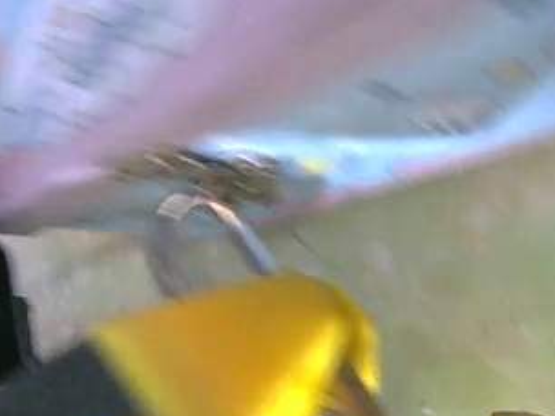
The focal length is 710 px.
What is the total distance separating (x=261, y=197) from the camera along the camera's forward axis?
6.37 inches

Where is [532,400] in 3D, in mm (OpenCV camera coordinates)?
(54, 41, 150)

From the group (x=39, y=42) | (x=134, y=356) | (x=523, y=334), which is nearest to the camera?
(x=134, y=356)

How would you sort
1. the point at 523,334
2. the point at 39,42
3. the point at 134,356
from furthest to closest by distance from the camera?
the point at 39,42
the point at 523,334
the point at 134,356

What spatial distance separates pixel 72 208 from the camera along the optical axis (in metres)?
0.185

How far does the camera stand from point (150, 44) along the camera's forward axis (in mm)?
135

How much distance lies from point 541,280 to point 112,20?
0.106 metres

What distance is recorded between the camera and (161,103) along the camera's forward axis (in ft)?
0.428

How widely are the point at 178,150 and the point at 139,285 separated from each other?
6.67 inches

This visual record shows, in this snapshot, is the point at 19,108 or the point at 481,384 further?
the point at 19,108

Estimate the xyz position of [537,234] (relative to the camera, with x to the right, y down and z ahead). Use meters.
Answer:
(0.056, 0.006, 0.150)

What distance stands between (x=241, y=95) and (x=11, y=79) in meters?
0.113

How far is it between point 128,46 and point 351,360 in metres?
0.075

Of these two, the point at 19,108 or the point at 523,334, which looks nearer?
the point at 523,334

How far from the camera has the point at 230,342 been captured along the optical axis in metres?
0.120

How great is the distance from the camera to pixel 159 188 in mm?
161

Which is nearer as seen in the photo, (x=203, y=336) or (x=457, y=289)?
(x=203, y=336)

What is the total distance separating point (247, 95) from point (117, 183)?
0.059m

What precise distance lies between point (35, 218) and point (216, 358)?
100mm

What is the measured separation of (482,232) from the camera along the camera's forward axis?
162mm

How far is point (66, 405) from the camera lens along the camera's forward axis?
12.1 cm

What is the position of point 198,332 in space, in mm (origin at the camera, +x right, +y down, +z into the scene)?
(-13, 21, 121)

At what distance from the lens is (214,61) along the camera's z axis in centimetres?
11.7
